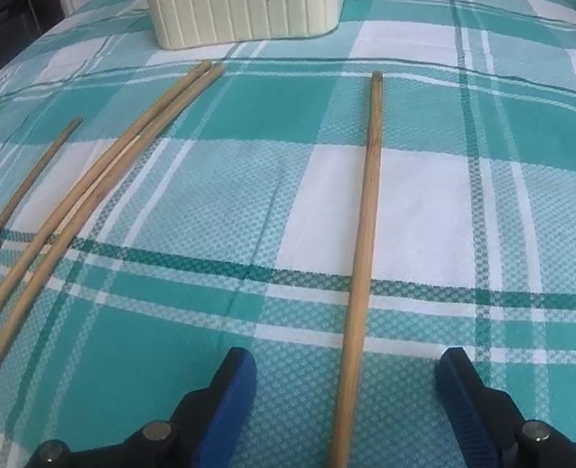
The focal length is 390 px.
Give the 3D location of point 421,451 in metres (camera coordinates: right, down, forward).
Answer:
(0.038, 0.065, 0.098)

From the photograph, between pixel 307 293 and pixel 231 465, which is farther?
pixel 307 293

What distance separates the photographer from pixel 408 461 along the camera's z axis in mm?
97

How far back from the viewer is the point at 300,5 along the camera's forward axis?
9.99 inches

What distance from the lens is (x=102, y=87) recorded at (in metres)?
0.28

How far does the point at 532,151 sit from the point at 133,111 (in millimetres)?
245

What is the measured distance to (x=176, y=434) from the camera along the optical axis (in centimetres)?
7.4

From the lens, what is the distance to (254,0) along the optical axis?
25.5 centimetres

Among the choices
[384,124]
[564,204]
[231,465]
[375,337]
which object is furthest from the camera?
[384,124]

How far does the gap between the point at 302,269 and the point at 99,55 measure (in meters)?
0.33

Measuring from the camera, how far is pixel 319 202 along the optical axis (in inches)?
6.50

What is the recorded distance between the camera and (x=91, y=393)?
122 millimetres

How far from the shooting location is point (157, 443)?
0.07m

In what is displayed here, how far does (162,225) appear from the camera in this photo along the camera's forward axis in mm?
169

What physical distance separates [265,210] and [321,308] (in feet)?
0.17

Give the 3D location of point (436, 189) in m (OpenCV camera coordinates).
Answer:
(0.065, -0.020, 0.161)

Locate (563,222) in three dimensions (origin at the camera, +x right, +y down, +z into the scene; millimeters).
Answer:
(121, -7, 140)

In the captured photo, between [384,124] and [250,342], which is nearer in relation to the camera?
[250,342]

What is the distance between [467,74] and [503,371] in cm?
19.6

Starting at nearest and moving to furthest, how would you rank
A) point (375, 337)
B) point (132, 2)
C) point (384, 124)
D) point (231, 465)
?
point (231, 465), point (375, 337), point (384, 124), point (132, 2)

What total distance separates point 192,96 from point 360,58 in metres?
0.12

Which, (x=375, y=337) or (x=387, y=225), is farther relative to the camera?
(x=387, y=225)

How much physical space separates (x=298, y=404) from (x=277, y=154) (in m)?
0.12
